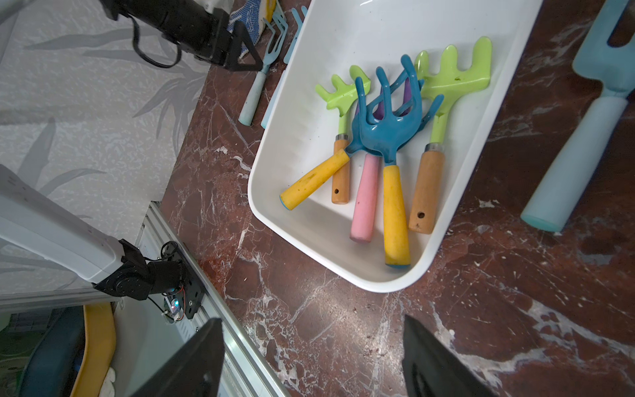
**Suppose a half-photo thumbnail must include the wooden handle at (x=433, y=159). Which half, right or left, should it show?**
right

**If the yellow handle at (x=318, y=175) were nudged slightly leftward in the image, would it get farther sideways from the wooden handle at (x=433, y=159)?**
yes

